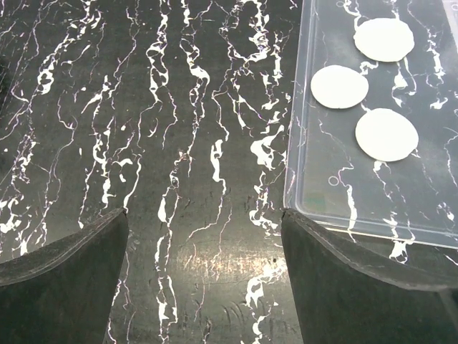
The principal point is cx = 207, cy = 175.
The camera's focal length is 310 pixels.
- Please provide the x, y, z coordinates, in m, of the dough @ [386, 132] in a frame centered at the closed fingertips of the gripper and aligned with the camera (x forward, y left, z up).
= (0.192, -0.207, 0.064)
